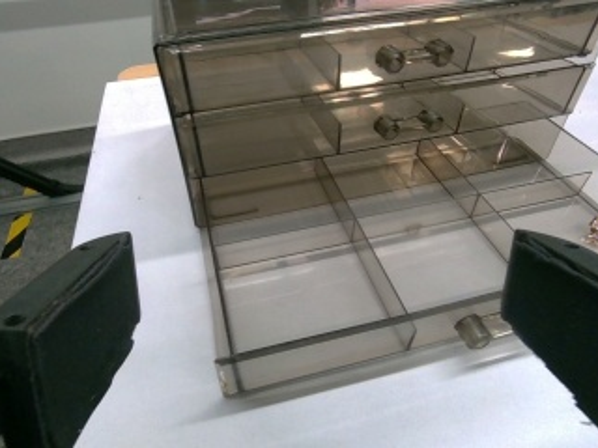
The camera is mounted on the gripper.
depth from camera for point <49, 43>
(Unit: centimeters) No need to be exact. 111 centimeters
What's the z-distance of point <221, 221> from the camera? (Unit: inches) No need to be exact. 9 inches
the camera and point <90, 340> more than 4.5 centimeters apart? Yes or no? Yes
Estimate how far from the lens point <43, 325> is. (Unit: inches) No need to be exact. 2 inches
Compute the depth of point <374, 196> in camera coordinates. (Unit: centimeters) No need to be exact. 25 centimeters
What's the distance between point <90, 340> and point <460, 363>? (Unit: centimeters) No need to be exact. 15 centimeters
